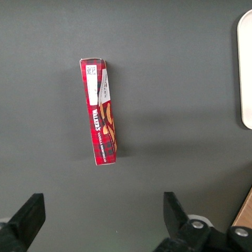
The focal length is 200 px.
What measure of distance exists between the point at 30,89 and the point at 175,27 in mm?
356

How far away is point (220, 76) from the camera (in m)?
0.473

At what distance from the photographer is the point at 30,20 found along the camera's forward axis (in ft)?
1.428

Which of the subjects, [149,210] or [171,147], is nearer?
[171,147]

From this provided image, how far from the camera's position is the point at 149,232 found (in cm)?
57.3

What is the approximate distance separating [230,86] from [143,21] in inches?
9.69

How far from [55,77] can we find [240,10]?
0.425m

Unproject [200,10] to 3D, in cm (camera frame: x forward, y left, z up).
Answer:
(43.9, -15.8, 24.5)

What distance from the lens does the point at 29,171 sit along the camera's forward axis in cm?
52.2

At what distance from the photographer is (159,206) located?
553 mm

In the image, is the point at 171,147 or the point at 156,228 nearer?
the point at 171,147

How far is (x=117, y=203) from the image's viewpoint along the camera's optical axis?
0.549 metres

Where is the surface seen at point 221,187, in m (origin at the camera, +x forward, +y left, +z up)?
(0.542, -0.252, -0.163)

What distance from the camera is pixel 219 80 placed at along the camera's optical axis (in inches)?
18.67

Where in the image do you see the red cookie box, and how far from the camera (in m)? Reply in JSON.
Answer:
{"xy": [102, 113], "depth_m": 0.405}

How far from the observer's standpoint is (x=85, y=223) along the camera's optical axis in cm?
56.3

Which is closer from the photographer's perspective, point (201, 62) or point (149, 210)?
point (201, 62)

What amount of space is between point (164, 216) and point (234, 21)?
46.3 centimetres
